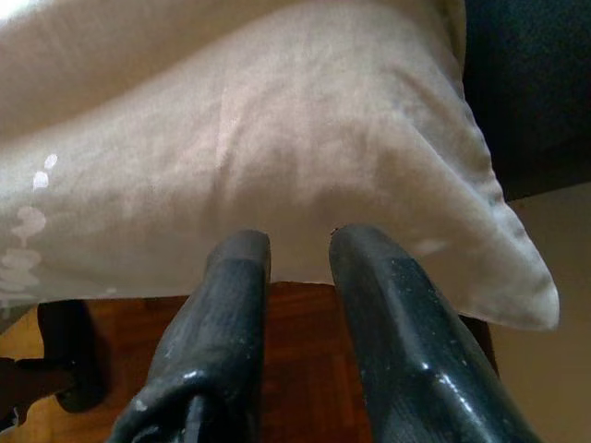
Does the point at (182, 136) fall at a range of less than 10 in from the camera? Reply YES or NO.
YES
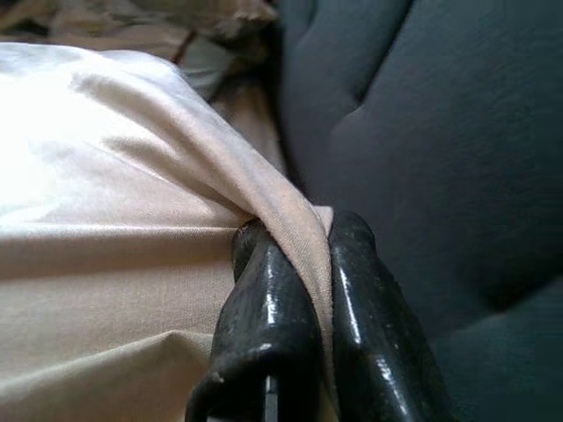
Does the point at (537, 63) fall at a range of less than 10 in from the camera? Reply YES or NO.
YES
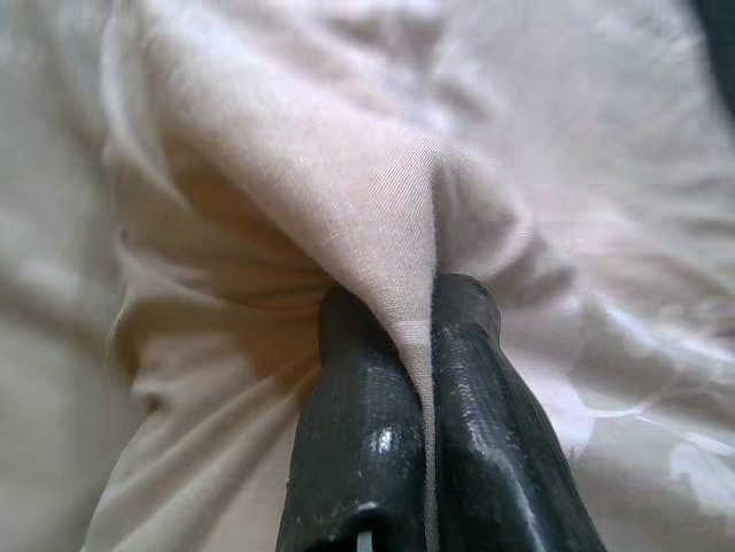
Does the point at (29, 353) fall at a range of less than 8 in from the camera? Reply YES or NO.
YES
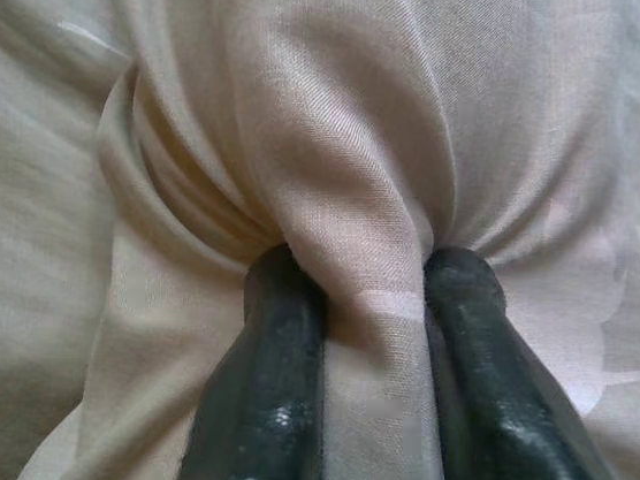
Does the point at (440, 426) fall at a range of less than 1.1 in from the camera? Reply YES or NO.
NO
